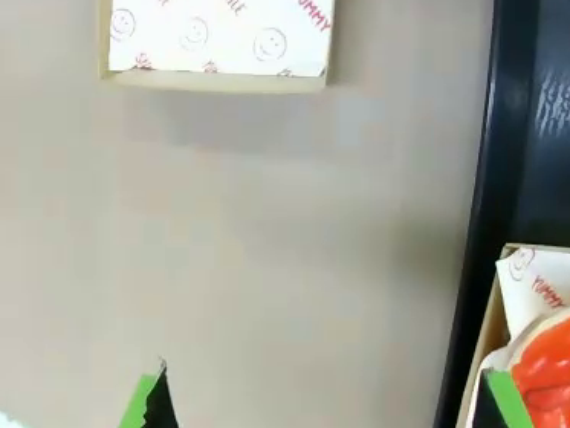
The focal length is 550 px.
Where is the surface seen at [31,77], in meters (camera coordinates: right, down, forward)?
(-0.175, -0.094, 0.347)

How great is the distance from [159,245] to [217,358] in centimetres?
8.0

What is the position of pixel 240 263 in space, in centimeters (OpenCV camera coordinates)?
(-2.5, 2.8, 31.4)

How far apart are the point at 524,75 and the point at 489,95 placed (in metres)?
0.027

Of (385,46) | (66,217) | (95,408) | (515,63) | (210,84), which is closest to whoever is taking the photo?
(515,63)

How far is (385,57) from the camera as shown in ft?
0.826

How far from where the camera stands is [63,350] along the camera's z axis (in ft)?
1.329

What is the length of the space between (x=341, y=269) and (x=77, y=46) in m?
0.213

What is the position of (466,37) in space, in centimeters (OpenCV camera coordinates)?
(8.2, -8.1, 23.4)

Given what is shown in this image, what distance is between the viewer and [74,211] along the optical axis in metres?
0.359

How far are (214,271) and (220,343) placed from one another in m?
0.048

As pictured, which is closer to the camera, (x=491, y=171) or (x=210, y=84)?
(x=491, y=171)

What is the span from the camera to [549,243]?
23.4 centimetres

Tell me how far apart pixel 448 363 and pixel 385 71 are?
14.4 centimetres

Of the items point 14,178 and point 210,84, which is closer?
point 210,84

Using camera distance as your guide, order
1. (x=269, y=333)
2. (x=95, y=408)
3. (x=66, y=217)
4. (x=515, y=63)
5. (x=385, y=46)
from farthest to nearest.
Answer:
1. (x=95, y=408)
2. (x=66, y=217)
3. (x=269, y=333)
4. (x=385, y=46)
5. (x=515, y=63)

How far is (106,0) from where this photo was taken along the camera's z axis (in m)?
0.275

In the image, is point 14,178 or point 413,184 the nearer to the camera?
point 413,184

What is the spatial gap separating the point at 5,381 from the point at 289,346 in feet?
1.020

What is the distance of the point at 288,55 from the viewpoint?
26.6 cm

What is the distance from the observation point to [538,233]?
235 millimetres

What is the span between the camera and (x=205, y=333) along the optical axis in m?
0.339

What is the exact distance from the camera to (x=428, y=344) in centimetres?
28.1
